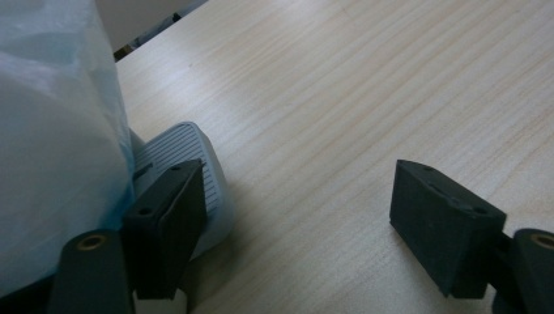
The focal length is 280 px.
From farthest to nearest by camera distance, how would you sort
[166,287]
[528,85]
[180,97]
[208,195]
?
1. [180,97]
2. [528,85]
3. [208,195]
4. [166,287]

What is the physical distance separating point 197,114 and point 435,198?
0.164 metres

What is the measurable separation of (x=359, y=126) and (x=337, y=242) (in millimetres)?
62

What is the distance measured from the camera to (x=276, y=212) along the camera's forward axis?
5.19 inches

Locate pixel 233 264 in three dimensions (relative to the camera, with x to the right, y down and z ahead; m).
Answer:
(-0.019, 0.047, 0.124)

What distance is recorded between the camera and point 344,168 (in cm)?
13.4

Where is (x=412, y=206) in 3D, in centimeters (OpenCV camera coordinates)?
(3.9, 1.4, 8.1)

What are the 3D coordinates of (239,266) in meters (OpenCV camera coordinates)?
(-0.016, 0.047, 0.122)

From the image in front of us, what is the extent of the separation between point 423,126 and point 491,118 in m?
0.027

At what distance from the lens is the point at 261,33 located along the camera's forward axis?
235mm

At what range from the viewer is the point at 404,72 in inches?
6.17

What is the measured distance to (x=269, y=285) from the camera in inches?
4.46

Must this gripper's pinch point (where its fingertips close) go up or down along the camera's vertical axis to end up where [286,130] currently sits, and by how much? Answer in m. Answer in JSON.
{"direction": "up", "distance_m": 0.023}

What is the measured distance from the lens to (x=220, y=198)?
103 mm

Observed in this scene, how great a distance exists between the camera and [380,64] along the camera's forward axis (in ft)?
0.547

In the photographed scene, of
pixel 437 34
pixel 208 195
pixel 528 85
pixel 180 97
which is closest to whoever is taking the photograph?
pixel 208 195

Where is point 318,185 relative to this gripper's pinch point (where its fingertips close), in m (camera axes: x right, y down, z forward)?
(0.010, 0.006, 0.020)

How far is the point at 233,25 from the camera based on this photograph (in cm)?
26.2

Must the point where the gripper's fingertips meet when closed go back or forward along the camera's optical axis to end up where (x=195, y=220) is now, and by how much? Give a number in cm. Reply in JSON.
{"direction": "back", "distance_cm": 2.6}

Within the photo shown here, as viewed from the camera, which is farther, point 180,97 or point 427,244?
point 180,97

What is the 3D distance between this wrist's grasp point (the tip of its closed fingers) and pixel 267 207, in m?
0.031

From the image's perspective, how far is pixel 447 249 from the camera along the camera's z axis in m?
0.067

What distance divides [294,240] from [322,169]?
3.6 cm

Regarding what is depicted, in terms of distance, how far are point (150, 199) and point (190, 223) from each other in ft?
0.050

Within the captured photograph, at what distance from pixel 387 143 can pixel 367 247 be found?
0.168 ft

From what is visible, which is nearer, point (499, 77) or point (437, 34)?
point (499, 77)

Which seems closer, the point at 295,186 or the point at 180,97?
the point at 295,186
